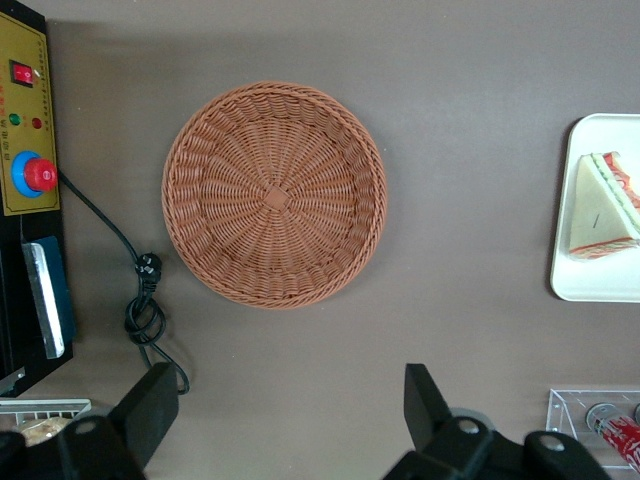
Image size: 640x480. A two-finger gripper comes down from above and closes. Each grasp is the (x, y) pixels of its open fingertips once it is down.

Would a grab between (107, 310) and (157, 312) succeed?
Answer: No

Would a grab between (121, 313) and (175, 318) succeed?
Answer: Yes

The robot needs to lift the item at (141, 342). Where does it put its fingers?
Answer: [[125, 296], [164, 297]]

